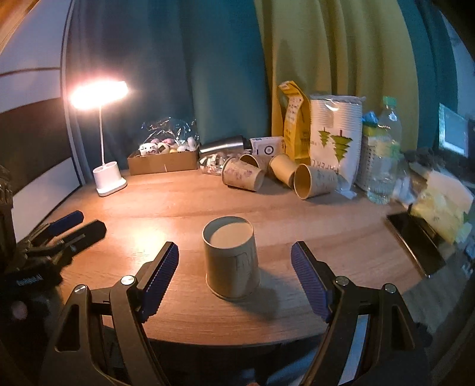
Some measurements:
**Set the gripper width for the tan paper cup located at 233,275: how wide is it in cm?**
5.5

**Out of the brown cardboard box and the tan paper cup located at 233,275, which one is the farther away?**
brown cardboard box

